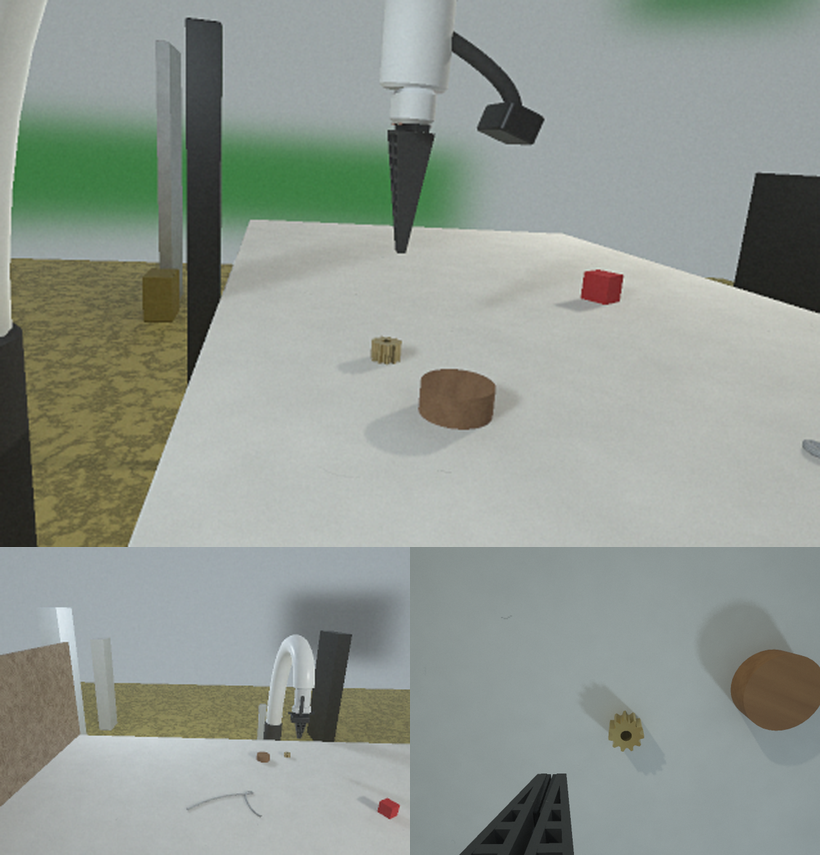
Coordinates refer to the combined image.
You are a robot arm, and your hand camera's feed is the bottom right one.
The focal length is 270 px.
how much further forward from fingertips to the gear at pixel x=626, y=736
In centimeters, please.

7.7 cm

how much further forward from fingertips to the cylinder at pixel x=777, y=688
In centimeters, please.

6.1 cm

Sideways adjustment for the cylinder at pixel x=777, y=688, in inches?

Right by 5.2 in

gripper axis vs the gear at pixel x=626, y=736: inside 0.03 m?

No

